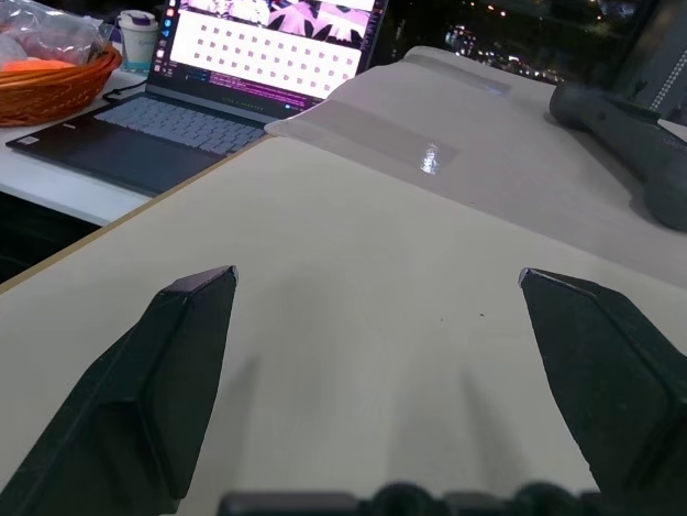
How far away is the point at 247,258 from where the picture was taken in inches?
7.19

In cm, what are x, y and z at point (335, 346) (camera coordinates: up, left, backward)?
(-3.1, 0.3, -15.3)

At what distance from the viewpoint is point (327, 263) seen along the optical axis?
0.188m

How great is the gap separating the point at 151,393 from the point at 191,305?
0.019 metres

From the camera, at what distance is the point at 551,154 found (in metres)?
0.338

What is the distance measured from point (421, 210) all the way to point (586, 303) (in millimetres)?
163

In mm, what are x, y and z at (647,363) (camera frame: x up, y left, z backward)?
(-16, -46, -65)

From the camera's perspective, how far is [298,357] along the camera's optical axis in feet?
0.481

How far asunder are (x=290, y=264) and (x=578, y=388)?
0.125m

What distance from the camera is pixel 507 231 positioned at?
0.771 feet

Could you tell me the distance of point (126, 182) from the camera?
426 millimetres

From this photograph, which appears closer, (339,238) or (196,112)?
(339,238)

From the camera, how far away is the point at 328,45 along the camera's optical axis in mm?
582

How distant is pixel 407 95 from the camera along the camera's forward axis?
0.392m

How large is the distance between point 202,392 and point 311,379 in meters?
0.063

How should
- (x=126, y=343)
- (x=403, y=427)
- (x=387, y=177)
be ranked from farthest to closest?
(x=387, y=177), (x=403, y=427), (x=126, y=343)

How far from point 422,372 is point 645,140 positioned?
26.6 cm

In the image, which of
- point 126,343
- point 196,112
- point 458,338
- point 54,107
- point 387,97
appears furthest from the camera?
point 196,112

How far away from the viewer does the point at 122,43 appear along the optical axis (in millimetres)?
760

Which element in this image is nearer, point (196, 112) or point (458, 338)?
point (458, 338)

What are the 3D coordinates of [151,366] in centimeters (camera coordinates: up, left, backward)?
(-1.6, 2.9, -6.4)

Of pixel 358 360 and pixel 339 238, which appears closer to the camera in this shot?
pixel 358 360

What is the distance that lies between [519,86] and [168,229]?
1.480 feet
